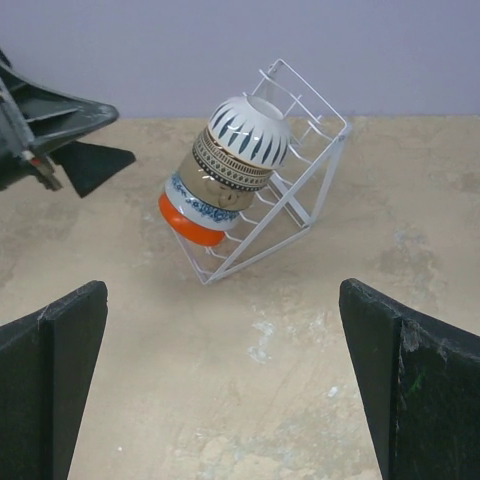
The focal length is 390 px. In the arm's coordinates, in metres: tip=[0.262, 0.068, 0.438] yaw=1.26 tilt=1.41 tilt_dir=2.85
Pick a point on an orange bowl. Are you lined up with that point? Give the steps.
Orange bowl: at (205, 237)
Spot straight below the gripper: (278, 414)
Error right in the picture ≈ -0.080 m
Error up in the picture ≈ 0.218 m
Picture right, in the arm's axes = (cos(yaw), sin(yaw)) = (cos(1.26), sin(1.26)) = (0.306, 0.952)
Picture up, in the arm's axes = (-sin(yaw), cos(yaw)) = (-0.952, 0.306)
Move = error right × picture right + error up × picture up = -0.080 × (0.306, 0.952) + 0.218 × (-0.952, 0.306) = (-0.232, -0.009) m
Target = tip + move = (0.262, 0.068) + (-0.232, -0.009) = (0.030, 0.059) m
Length of the move = √((-0.232)² + (-0.009)²) = 0.232 m
Lined up (within 0.02 m)? 0.232 ≥ 0.02, so no
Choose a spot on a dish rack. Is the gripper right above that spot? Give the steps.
Dish rack: at (285, 199)
Spot straight below the gripper: (278, 414)
Error right in the picture ≈ 0.033 m
Error up in the picture ≈ 0.252 m
Picture right, in the arm's axes = (cos(yaw), sin(yaw)) = (cos(1.26), sin(1.26)) = (0.306, 0.952)
Picture up, in the arm's axes = (-sin(yaw), cos(yaw)) = (-0.952, 0.306)
Move = error right × picture right + error up × picture up = 0.033 × (0.306, 0.952) + 0.252 × (-0.952, 0.306) = (-0.230, 0.109) m
Target = tip + move = (0.262, 0.068) + (-0.230, 0.109) = (0.032, 0.177) m
Length of the move = √((-0.230)² + 0.109²) = 0.255 m
Lined up (within 0.02 m)? 0.255 ≥ 0.02, so no
